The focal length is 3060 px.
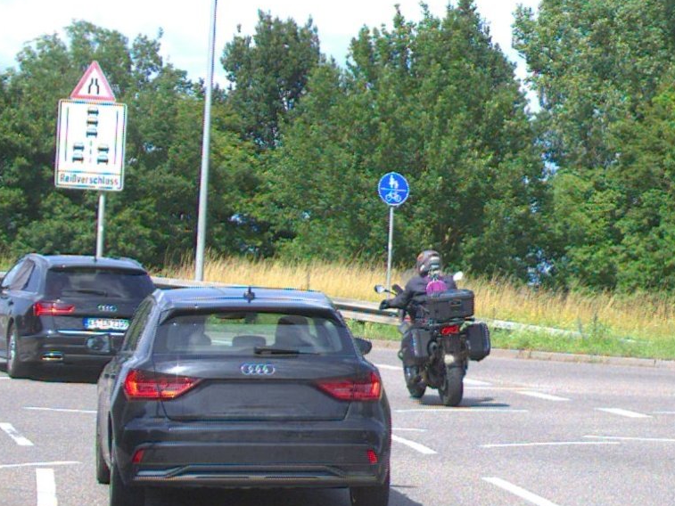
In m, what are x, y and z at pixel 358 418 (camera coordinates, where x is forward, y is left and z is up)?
(18.08, -0.12, -0.97)

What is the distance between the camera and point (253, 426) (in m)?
18.0

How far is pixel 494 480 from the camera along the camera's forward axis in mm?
22373

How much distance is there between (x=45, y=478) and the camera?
21.6 meters

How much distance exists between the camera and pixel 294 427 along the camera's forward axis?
59.0ft

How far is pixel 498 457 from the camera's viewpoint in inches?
985

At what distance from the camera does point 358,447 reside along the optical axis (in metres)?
18.1

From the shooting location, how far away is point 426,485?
856 inches

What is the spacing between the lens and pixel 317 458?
708 inches

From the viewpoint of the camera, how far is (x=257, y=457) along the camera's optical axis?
17960mm
